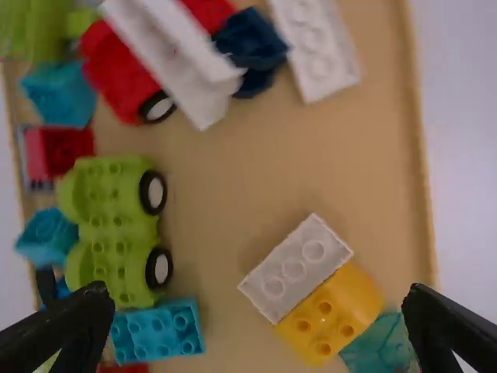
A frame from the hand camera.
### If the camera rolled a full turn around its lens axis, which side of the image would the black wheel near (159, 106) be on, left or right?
left

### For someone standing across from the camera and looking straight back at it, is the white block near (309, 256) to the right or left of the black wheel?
left

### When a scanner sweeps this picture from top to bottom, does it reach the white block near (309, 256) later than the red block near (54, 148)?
yes

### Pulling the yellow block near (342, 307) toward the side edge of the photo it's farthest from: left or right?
left

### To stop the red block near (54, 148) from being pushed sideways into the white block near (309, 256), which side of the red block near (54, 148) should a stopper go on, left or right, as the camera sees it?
right

